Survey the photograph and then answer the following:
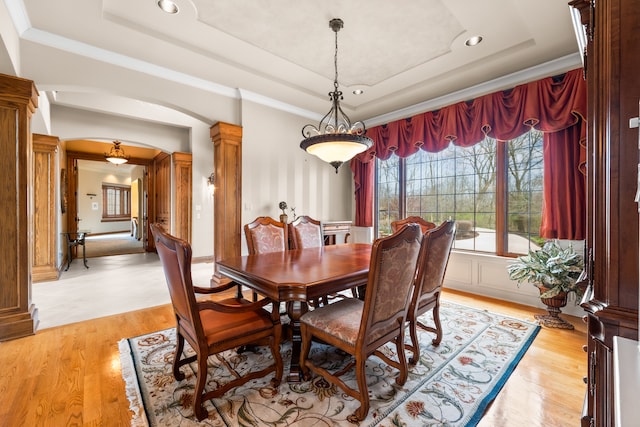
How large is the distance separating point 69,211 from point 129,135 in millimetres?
2576

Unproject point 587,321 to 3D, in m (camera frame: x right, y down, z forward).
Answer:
(0.98, 0.40, 1.02)

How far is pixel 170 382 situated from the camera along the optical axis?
1.82 m

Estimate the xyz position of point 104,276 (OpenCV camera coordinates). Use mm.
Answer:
(-3598, 1052, 4645)

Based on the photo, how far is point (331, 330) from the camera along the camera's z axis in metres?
1.66

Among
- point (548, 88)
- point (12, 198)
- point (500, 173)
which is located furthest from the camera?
point (500, 173)

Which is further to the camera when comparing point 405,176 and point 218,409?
point 405,176

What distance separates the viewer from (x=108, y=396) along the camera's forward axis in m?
1.70

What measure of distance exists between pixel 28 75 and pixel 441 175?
489 cm

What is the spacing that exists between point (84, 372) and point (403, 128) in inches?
181

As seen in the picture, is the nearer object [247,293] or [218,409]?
[218,409]

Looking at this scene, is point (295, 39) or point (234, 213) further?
point (234, 213)

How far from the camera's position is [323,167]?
5.11 m

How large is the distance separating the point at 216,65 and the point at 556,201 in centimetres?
409

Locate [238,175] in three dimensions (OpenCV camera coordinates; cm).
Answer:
(-115, -54, 392)

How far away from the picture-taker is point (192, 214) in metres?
5.73

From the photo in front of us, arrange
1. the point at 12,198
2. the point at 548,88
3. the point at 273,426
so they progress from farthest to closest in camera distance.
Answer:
the point at 548,88
the point at 12,198
the point at 273,426

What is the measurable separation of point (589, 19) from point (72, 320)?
4349 mm

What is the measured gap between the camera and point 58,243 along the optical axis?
4.68 meters

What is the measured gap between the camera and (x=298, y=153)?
4.66 meters

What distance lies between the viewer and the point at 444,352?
7.30 feet

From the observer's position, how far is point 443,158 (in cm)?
424

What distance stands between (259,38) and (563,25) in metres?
2.76
